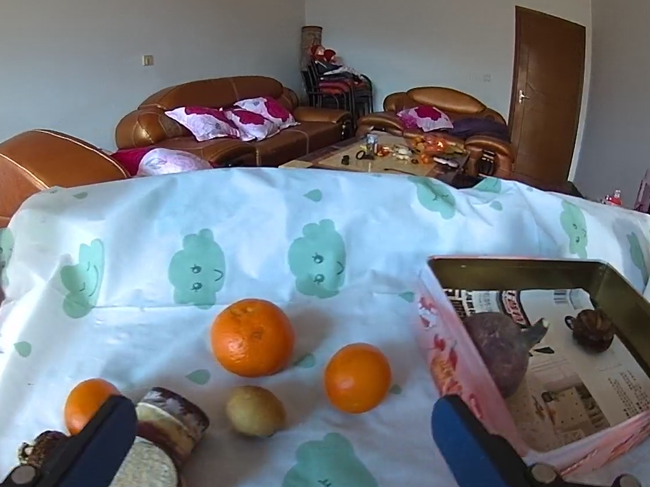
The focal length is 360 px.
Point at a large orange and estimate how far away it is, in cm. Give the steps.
Position in the image: (252, 338)
Edges: (210, 337), (294, 337)
Size in pixels = 294 − 210 = 84 px
Real size ≈ 4.6 cm
Depth = focal length × real size / size in pixels = 360 × 4.6 / 84 = 19.7 cm
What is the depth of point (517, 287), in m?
0.238
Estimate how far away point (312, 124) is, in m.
3.014
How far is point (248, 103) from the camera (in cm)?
269.4
